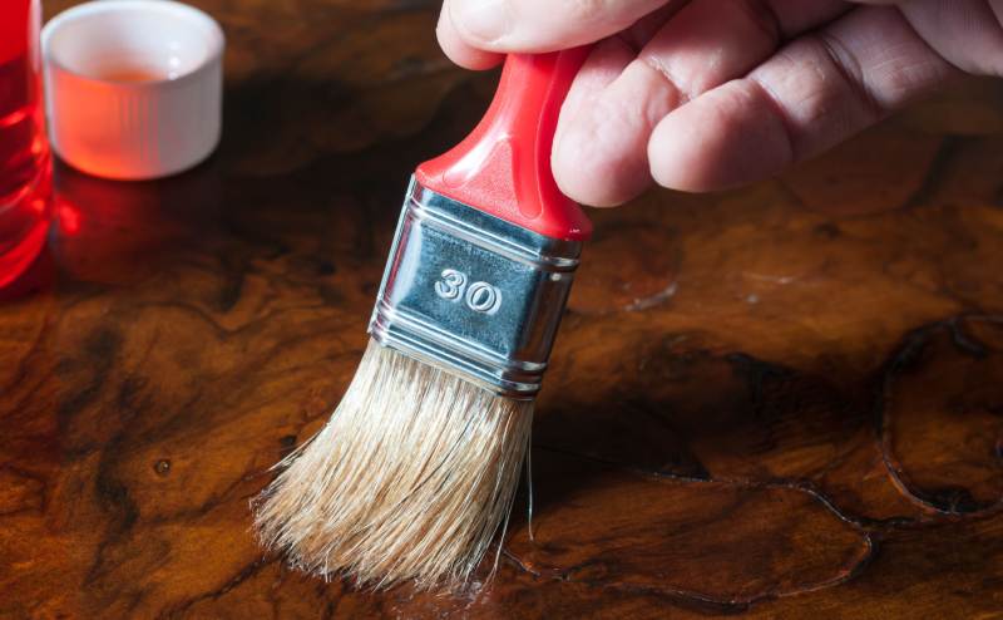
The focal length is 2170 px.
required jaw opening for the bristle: 4 centimetres
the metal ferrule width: 3 centimetres
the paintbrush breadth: 3 centimetres
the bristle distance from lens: 38 centimetres
